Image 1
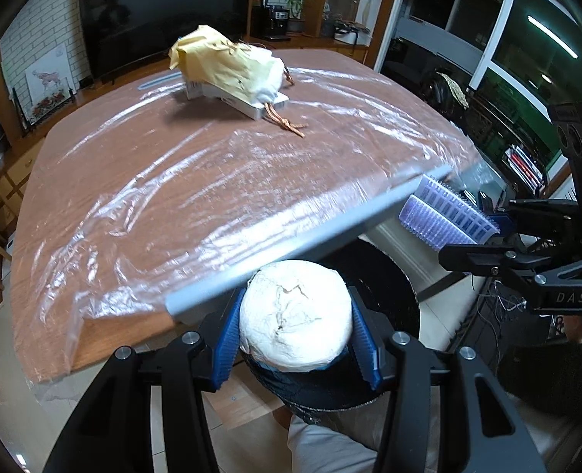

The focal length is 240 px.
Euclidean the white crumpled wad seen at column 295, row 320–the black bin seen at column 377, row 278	27 centimetres.
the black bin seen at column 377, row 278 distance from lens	32 centimetres.
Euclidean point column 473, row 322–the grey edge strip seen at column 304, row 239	103 centimetres.
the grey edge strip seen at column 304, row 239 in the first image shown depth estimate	14 centimetres.
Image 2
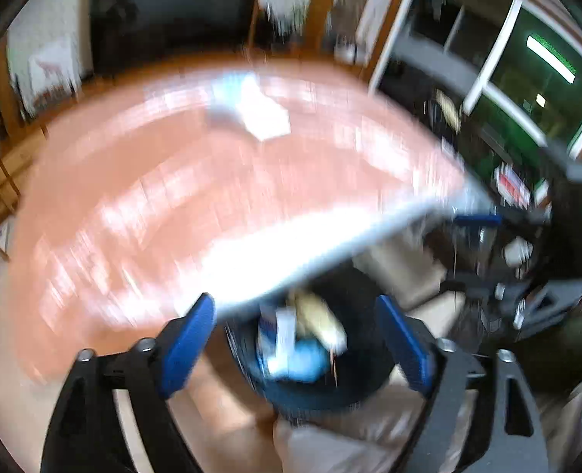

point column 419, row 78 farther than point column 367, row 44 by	58 centimetres.
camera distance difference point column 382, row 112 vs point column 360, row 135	9 centimetres.
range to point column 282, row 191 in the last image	22 centimetres.
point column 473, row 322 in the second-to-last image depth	72 centimetres.
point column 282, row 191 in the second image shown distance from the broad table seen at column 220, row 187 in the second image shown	6 centimetres.
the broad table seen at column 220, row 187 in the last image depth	21 centimetres.
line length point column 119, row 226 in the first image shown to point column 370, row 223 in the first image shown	19 centimetres.
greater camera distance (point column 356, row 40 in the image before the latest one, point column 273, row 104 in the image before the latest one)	Point column 356, row 40 in the image before the latest one.
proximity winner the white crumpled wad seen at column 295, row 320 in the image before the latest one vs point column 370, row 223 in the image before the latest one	The white crumpled wad seen at column 295, row 320 in the image before the latest one.
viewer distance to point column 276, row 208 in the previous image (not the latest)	17 centimetres.
